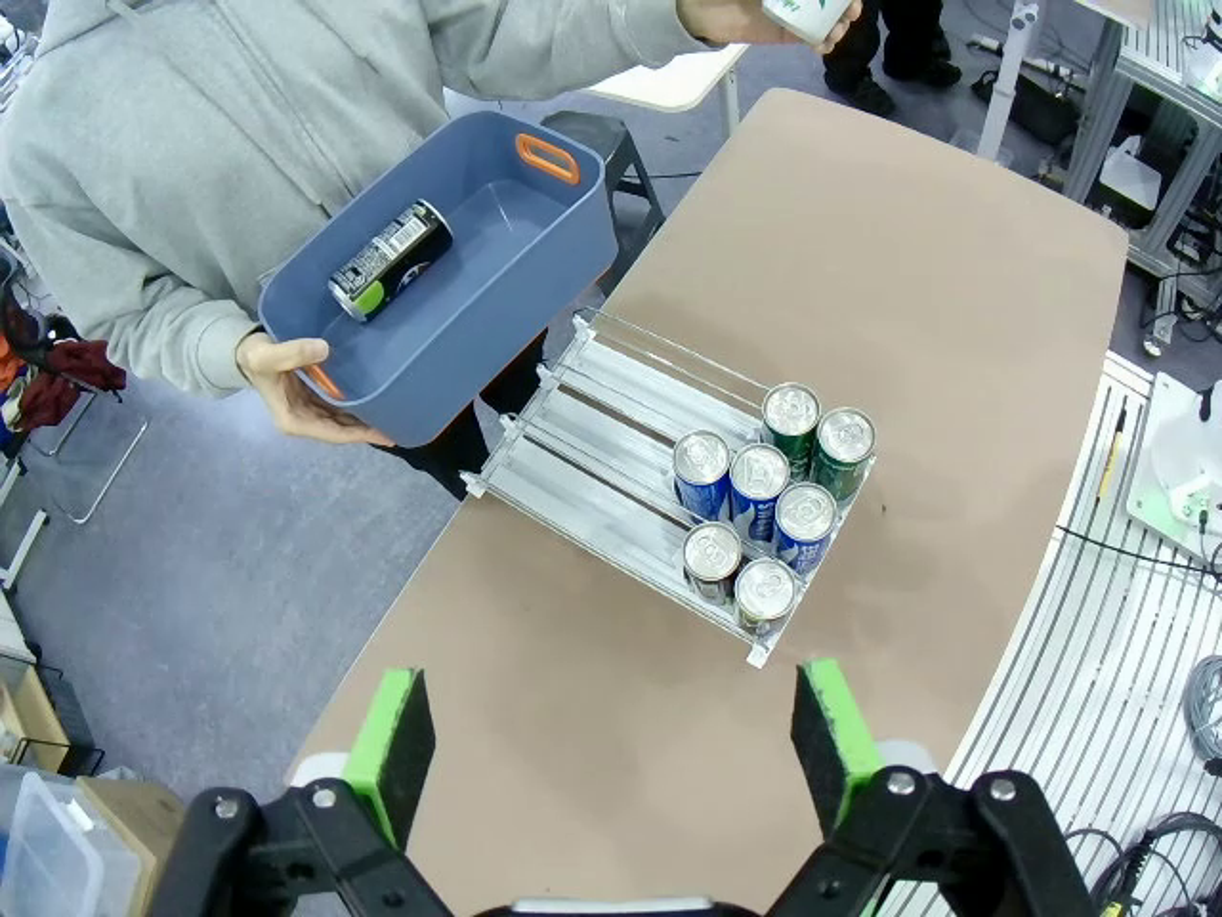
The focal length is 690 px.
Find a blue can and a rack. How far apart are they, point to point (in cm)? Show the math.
Blue can: at (701, 453), depth ≈ 59.3 cm
Rack: at (583, 457), depth ≈ 75.8 cm
Difference in the image plane ≈ 11.0 cm
Depth difference = 75.8 - 59.3 = 16.5 cm
Straight-line distance = √(difference in the image plane² + depth difference²) = √(11.0² + 16.5²) = 19.8 cm
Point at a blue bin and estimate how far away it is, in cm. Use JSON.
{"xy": [520, 195], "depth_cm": 62.6}
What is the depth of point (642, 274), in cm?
84.6
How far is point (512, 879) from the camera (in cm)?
60.7
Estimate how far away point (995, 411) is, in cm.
69.7
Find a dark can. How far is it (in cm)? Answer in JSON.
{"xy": [405, 249], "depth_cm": 56.1}
